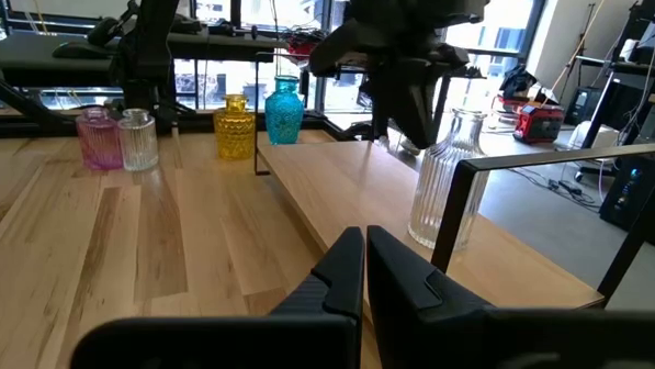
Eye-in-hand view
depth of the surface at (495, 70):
4458 millimeters.
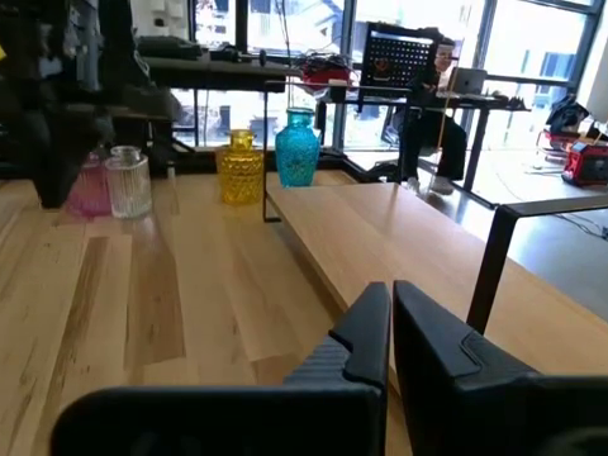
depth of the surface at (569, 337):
289 millimeters.
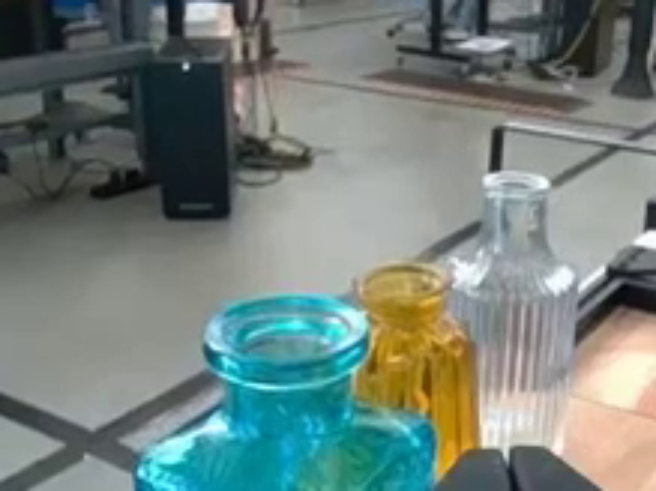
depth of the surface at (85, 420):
2223 millimeters.
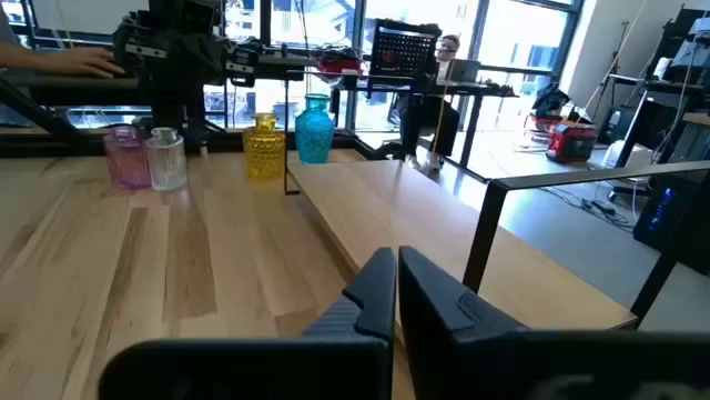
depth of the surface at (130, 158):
503 millimeters.
